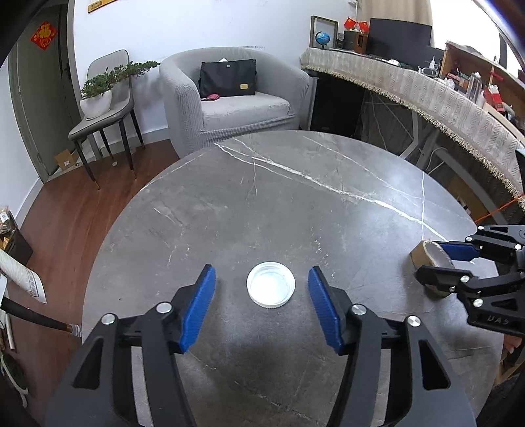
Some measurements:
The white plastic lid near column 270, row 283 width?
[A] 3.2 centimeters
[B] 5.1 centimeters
[A] 3.2 centimeters
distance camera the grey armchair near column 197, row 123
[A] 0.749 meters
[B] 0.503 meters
[A] 0.749 meters
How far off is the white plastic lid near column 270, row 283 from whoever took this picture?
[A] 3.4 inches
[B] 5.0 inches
[B] 5.0 inches
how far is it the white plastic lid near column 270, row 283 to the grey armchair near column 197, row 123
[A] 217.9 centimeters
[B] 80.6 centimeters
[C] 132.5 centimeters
[B] 80.6 centimeters
